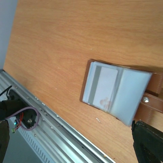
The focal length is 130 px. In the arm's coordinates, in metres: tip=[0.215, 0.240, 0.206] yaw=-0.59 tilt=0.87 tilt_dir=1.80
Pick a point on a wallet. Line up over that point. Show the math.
Wallet: pixel (119, 93)
Where the gripper would land: (134, 108)
Gap right in the image ≈ -0.033 m
Gap up in the image ≈ 0.025 m
Image right, in the arm's axes = (cos(yaw), sin(yaw)) = (cos(-0.59), sin(-0.59)) = (0.831, -0.556)
Image up, in the arm's axes = (-sin(yaw), cos(yaw)) = (0.556, 0.831)
Move = gap right · image right + gap up · image up = -0.033 · (0.831, -0.556) + 0.025 · (0.556, 0.831) = (-0.014, 0.039) m
Goal = tip + move = (0.215, 0.240) + (-0.014, 0.039) = (0.201, 0.279) m
Length of the move = √((-0.014)² + 0.039²) = 0.041 m
Lined up already (within 0.02 m)? 0.041 ≥ 0.02, so no
